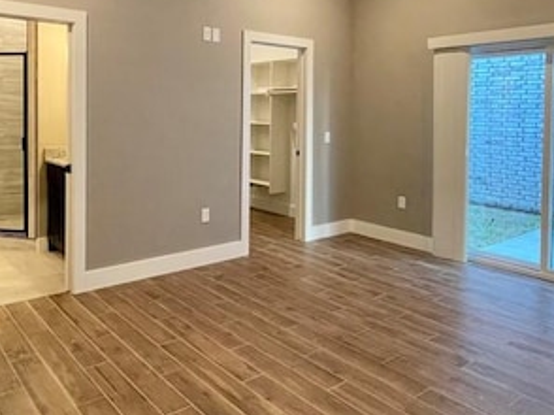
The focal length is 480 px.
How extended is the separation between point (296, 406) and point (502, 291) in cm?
241

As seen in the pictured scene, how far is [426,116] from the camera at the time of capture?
5001mm

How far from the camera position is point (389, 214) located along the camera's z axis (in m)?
5.54

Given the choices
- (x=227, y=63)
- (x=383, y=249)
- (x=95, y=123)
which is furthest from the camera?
(x=383, y=249)

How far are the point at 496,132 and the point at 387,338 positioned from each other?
2.52 m

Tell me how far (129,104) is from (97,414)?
2.26 meters

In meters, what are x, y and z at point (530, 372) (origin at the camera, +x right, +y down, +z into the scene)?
(1.34, 0.84, 2.98)

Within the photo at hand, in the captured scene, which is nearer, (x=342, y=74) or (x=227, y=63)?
(x=227, y=63)

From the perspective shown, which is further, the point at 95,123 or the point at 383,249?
the point at 383,249

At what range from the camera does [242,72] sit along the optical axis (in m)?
4.42

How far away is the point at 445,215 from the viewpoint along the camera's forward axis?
5.01m

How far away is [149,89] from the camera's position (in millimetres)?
3807

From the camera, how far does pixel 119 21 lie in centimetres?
352

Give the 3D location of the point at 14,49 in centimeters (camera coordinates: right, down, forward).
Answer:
(-285, -170, 472)

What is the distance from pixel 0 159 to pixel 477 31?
511 cm

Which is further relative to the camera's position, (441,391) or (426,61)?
(426,61)

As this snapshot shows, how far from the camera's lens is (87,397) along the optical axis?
246 centimetres

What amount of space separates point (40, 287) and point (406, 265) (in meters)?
3.19

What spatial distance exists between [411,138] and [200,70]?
93.3 inches

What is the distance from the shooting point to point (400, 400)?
2.62 metres

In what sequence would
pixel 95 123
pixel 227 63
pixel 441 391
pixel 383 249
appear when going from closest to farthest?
pixel 441 391 < pixel 95 123 < pixel 227 63 < pixel 383 249

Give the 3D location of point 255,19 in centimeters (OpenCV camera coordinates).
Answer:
(-22, -183, 444)

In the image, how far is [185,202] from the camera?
13.9ft
